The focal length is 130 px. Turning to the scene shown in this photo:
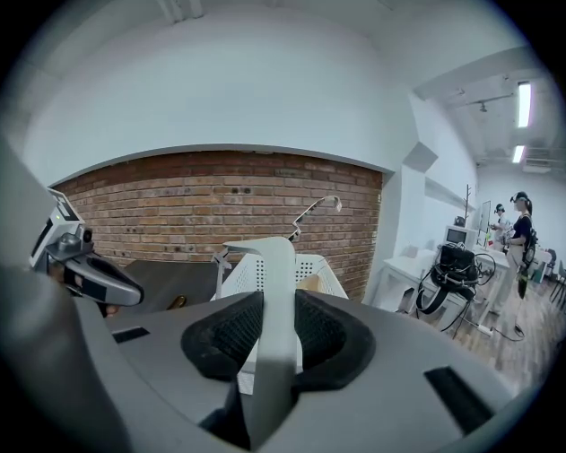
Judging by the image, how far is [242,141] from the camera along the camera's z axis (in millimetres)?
580

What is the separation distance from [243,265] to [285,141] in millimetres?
622

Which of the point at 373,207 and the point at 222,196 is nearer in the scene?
the point at 222,196

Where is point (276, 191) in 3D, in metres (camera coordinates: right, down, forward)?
(-0.038, -0.213, 0.806)

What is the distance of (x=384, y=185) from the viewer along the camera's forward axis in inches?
37.70

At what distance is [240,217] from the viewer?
30.97 inches

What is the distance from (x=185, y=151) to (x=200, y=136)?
0.147 m

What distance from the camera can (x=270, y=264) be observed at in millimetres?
129

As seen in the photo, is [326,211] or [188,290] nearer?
[188,290]

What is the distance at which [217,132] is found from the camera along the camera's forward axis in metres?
0.540

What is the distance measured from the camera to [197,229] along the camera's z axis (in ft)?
2.424

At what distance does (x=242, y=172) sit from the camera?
74.1 centimetres

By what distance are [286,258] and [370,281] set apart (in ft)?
4.455

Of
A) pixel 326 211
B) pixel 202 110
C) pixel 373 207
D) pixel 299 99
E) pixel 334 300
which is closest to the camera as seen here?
pixel 334 300

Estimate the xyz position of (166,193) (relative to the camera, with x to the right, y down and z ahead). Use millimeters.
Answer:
(-707, -199, 654)

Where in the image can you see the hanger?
(276, 292)

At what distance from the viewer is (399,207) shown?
0.843 metres

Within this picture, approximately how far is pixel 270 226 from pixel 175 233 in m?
0.605
